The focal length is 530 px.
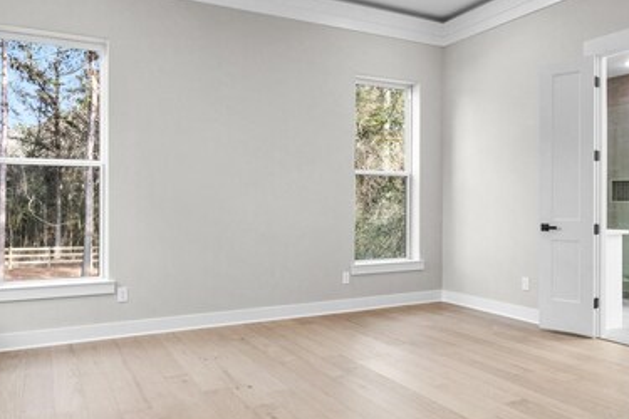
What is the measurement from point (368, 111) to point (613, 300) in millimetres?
2892

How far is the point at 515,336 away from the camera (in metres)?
4.33

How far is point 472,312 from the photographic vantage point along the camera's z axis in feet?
17.2

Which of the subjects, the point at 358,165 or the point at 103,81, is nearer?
the point at 103,81

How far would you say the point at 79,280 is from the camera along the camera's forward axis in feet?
13.7

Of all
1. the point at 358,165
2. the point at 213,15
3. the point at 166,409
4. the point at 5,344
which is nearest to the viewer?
the point at 166,409

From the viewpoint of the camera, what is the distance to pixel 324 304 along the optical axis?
5.17 metres

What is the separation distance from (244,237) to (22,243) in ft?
5.67

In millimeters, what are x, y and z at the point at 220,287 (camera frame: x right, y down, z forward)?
(-819, 684, 4669)

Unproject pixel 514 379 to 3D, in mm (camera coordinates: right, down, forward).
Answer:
(1230, 1049, 3249)

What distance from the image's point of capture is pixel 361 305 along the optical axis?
5.37 meters

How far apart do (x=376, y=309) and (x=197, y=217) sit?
206cm

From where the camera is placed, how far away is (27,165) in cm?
406

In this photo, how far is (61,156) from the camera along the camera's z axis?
4.17 metres

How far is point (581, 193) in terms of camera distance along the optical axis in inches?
170

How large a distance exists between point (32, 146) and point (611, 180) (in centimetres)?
641

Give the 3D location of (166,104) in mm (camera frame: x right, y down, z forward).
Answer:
(-1218, -865, 4448)

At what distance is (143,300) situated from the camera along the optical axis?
435 cm

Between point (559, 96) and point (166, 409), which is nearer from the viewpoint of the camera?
point (166, 409)

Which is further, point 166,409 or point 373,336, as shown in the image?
point 373,336

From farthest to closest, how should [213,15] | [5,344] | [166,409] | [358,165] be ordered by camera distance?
[358,165] → [213,15] → [5,344] → [166,409]

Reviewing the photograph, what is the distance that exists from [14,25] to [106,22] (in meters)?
0.64

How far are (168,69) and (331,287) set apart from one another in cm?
248
